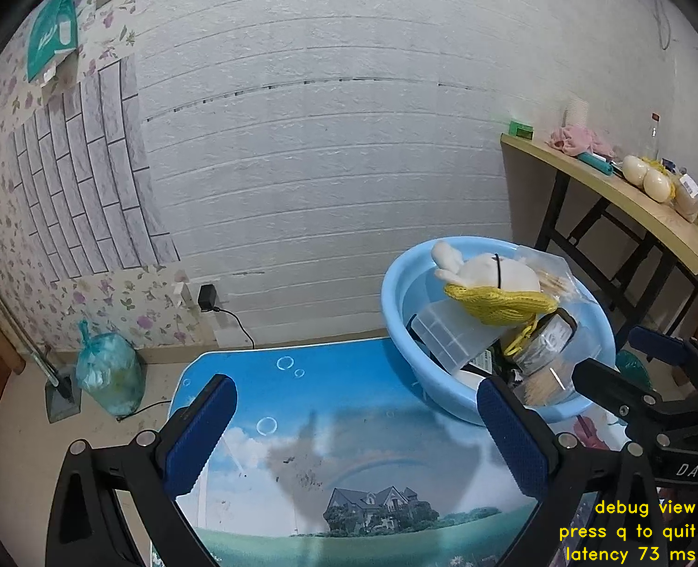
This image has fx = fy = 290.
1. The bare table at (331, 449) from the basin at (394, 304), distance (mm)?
Approx. 147 millimetres.
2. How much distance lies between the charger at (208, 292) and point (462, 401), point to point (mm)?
Approx. 743 millimetres.
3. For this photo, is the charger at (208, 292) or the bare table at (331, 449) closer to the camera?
The bare table.
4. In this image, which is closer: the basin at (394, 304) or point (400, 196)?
The basin at (394, 304).
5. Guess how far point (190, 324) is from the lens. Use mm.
Approx. 854 millimetres.
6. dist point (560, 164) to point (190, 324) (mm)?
Approx. 1119 millimetres.
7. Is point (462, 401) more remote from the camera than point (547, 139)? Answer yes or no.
No.
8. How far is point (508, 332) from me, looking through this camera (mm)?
Approx. 243 millimetres.
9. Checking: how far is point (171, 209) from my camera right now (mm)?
Approx. 613 millimetres.
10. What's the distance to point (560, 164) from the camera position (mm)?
Approx. 431 millimetres.
